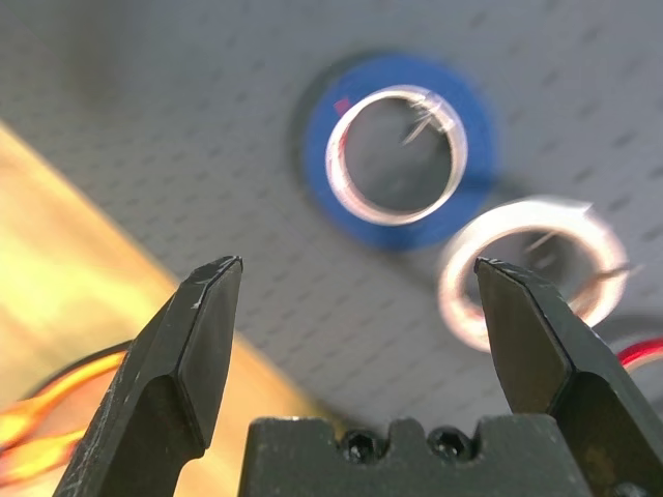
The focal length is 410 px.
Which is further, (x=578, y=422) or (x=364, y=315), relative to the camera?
(x=364, y=315)

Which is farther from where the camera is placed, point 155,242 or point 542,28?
point 155,242

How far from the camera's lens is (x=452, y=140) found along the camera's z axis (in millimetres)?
234

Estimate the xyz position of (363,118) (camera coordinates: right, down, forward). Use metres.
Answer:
(0.022, -0.079, 0.254)

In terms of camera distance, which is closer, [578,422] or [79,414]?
[578,422]

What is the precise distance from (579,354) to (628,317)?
205 millimetres

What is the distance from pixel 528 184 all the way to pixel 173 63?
25.4cm

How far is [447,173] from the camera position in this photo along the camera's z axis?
24.5 centimetres

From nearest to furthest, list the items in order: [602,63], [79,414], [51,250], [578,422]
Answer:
[578,422], [602,63], [79,414], [51,250]

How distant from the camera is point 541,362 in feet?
0.29

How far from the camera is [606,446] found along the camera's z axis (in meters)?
0.07

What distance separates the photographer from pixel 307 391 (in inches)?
14.32

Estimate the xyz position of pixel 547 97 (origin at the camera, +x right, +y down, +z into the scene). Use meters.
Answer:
(0.116, -0.078, 0.215)

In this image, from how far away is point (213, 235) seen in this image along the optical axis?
34.1 centimetres

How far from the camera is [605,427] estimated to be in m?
0.07

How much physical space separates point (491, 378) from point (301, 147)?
20.9 cm

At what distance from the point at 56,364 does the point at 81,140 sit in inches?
7.79

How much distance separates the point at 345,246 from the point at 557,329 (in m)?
0.21

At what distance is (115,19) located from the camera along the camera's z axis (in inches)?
11.89

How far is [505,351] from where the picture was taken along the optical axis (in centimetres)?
10.6

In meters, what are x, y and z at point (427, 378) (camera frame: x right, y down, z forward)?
(0.076, 0.100, 0.309)

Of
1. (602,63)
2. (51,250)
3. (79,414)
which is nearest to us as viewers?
(602,63)

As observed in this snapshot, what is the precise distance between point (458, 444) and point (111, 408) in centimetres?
5.8
